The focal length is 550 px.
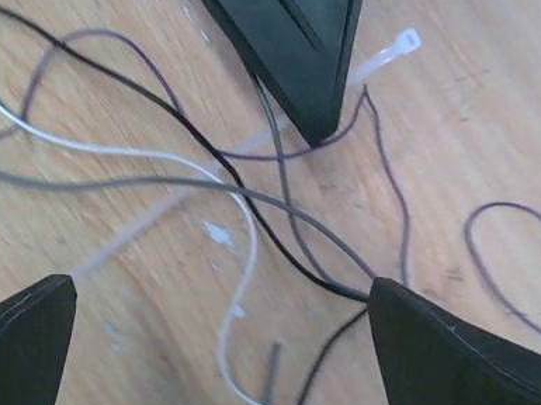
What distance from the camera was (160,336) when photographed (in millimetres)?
217

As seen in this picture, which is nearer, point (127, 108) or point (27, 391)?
point (27, 391)

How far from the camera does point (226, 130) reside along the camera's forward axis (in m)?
0.269

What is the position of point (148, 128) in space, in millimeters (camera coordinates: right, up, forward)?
(-56, 34, 251)

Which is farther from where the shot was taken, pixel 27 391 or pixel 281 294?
pixel 281 294

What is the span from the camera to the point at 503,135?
354 millimetres

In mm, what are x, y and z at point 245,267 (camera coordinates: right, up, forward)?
(-11, -29, 245)

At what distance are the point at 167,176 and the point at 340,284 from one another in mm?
95

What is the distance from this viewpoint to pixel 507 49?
390 millimetres

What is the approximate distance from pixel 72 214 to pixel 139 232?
0.028 metres

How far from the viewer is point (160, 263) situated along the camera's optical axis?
9.02 inches

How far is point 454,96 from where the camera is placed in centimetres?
34.9

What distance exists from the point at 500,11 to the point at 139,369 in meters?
0.351

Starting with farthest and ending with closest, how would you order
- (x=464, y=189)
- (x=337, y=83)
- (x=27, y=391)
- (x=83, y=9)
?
(x=464, y=189) → (x=83, y=9) → (x=337, y=83) → (x=27, y=391)

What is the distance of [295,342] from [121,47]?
159mm

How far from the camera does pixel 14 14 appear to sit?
0.799 feet

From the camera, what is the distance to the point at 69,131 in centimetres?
23.4
